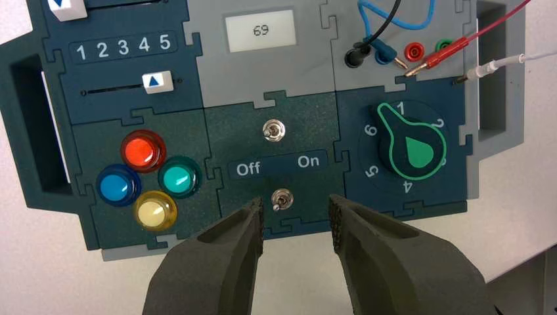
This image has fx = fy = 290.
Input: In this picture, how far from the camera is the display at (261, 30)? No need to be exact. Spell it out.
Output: Twenty-one centimetres.
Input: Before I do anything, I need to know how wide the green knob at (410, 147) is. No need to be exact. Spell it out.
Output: Five centimetres.
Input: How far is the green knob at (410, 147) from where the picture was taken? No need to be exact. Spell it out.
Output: Twenty centimetres.
